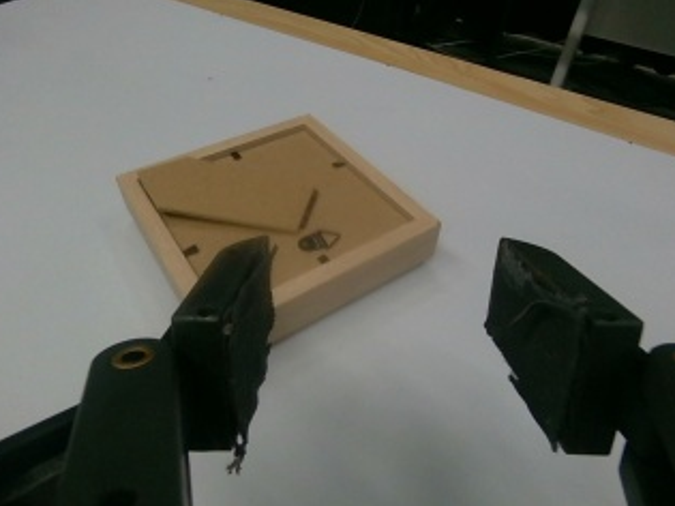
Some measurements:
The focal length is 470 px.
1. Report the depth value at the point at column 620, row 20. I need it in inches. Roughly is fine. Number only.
55
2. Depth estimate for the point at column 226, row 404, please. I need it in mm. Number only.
73
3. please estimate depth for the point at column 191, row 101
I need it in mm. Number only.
356
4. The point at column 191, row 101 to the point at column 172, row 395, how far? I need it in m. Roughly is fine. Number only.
0.34
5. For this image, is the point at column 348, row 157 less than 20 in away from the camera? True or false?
true
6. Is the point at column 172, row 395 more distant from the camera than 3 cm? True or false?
true
